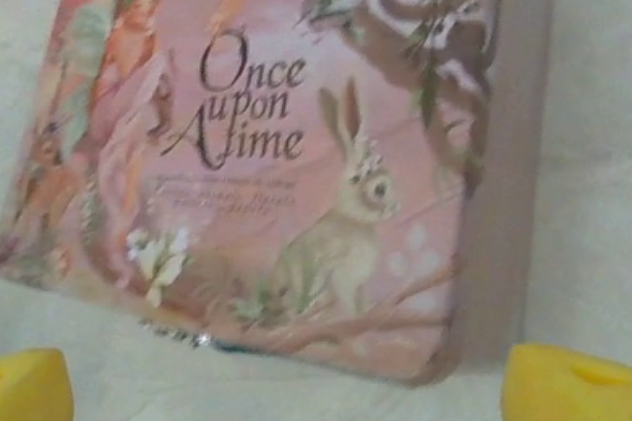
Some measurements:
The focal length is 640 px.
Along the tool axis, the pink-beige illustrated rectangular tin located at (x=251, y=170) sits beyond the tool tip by 5.7 inches.
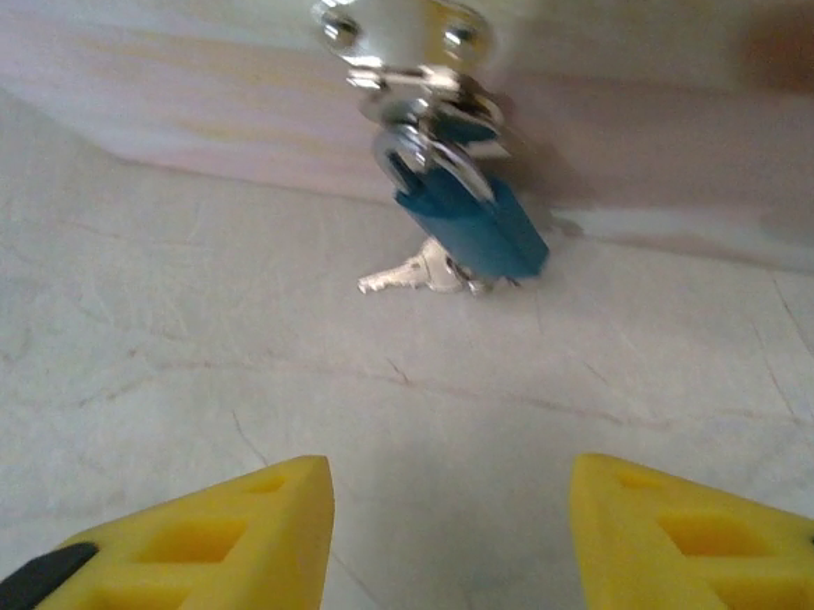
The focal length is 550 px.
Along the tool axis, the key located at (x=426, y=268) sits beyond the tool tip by 2.3 inches.
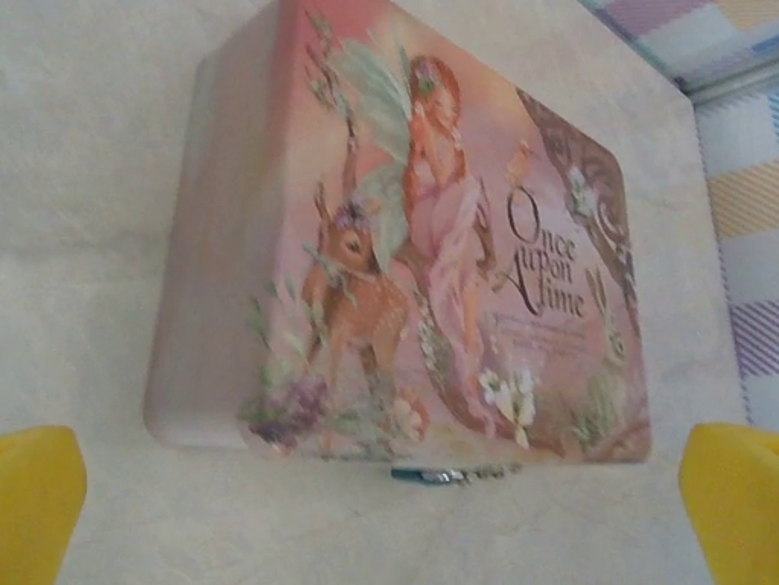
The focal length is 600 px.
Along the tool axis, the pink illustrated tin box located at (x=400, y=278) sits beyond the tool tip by 4.6 inches.
